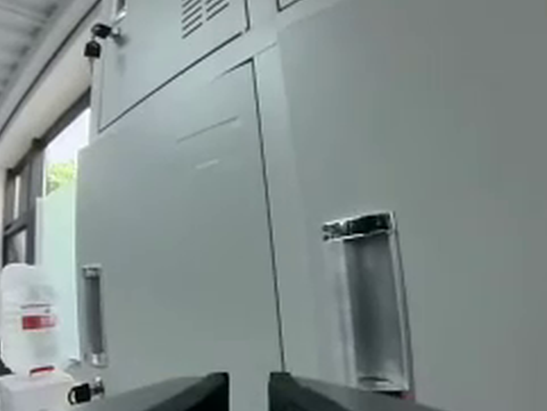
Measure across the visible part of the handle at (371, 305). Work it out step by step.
Real size ≈ 3.9 cm
Edges: (337, 310), (405, 301)
Size in pixels = sqrt((405 - 337)^2 + (310 - 301)^2) = 69 px
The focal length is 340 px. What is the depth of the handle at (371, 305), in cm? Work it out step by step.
Depth = focal length * real size / size in pixels = 340 * 3.9 / 69 = 19.2 cm
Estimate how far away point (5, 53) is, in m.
2.049
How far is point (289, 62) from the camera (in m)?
0.240
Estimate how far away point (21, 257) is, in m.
2.815
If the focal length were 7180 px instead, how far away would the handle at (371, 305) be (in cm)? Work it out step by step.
Depth = focal length * real size / size in pixels = 7180 * 3.9 / 69 = 405.8 cm
